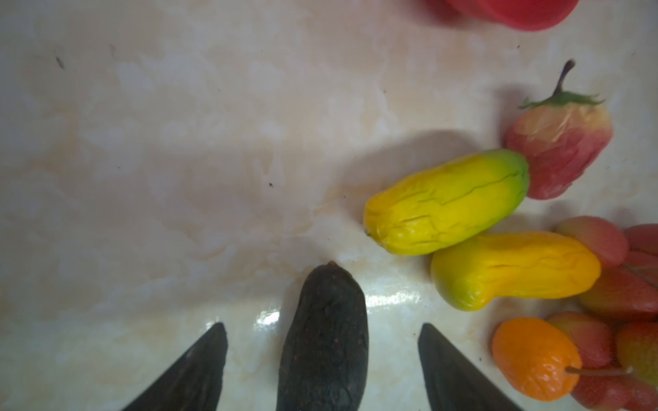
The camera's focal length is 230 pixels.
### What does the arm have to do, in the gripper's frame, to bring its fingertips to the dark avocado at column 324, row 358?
Right by 0.2 centimetres; down by 2.8 centimetres; forward by 0.9 centimetres.

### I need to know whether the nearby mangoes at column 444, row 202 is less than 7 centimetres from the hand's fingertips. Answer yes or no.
No.

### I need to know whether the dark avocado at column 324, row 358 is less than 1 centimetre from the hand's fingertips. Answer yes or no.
No.

